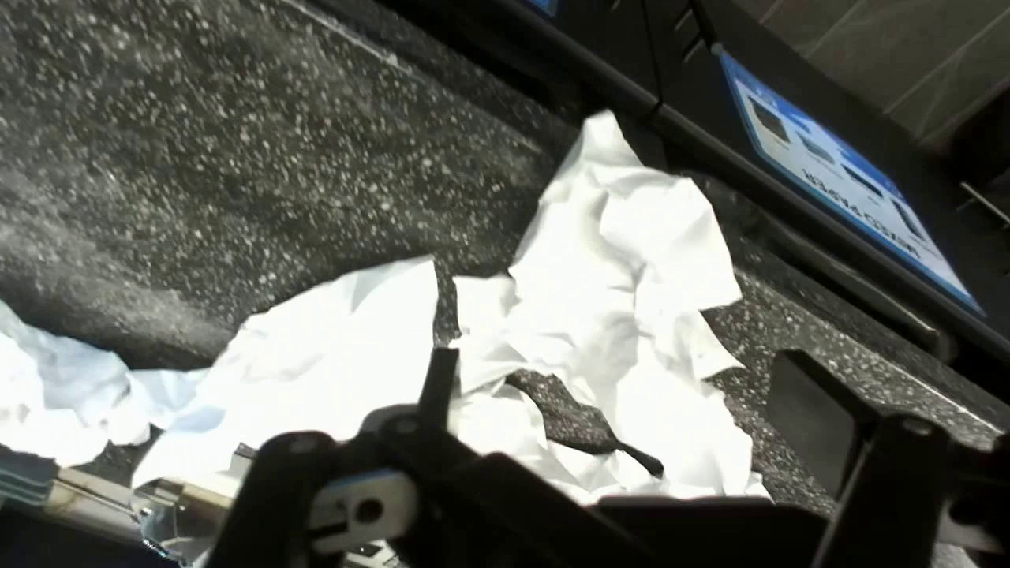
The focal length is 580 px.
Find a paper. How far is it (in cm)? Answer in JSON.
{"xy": [587, 318], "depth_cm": 24.8}
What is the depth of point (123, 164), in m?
0.261
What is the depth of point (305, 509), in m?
0.090
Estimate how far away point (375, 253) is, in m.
0.283
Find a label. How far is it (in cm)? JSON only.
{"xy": [801, 148], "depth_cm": 53.5}
